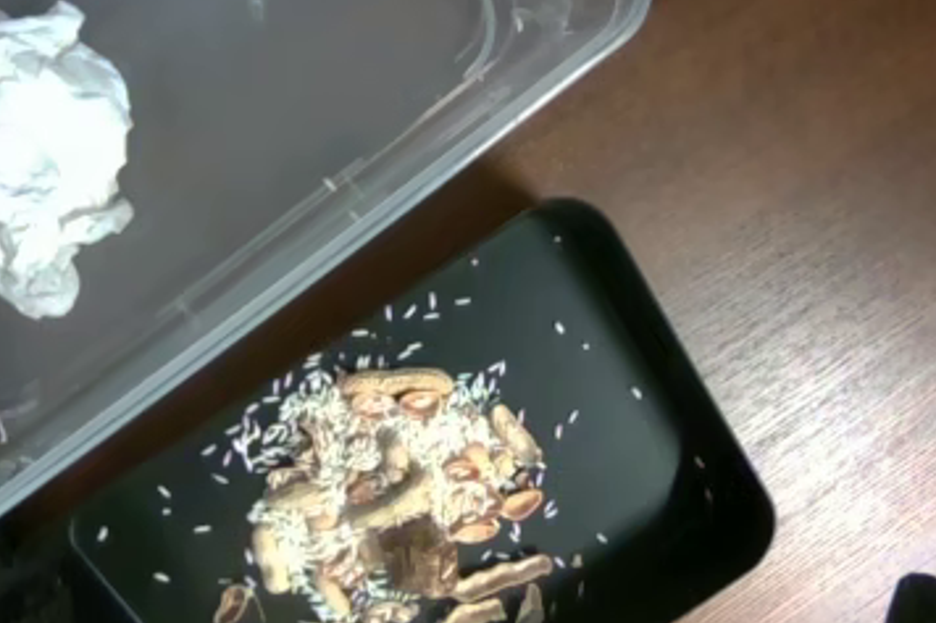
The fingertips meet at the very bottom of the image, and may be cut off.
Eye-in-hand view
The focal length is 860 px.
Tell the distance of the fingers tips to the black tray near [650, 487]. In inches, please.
13 inches
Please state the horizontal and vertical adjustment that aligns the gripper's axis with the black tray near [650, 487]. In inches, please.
right by 3 inches, down by 7 inches
